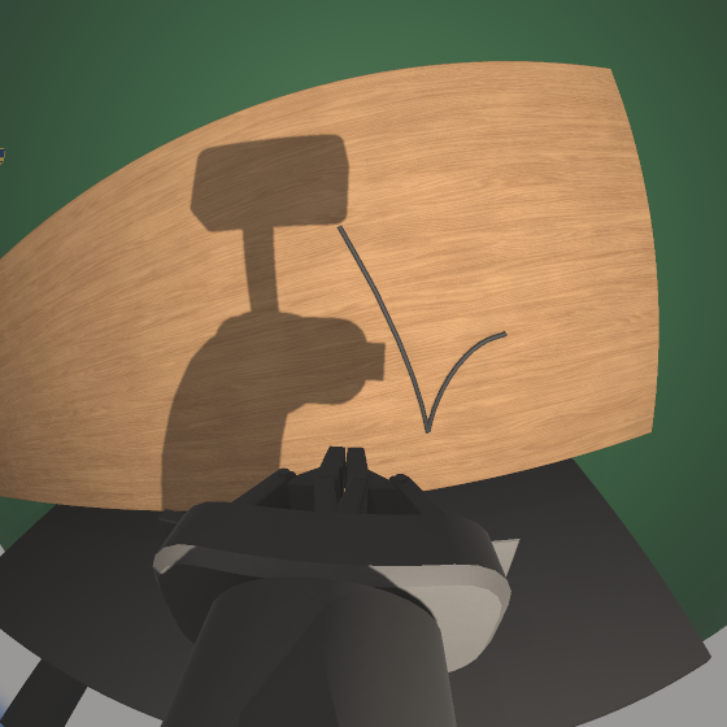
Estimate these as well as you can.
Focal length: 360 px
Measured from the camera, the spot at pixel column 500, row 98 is 34 centimeters away.
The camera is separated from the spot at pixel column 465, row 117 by 35 centimeters.
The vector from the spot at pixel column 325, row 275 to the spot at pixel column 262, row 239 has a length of 9 centimeters.
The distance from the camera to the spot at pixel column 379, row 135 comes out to 37 centimeters.
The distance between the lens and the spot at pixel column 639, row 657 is 29 centimeters.
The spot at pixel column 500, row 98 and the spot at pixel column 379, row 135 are 17 centimeters apart.
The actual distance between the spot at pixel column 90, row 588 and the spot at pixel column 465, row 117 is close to 129 centimeters.
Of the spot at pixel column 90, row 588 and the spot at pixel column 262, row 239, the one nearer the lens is the spot at pixel column 262, row 239.
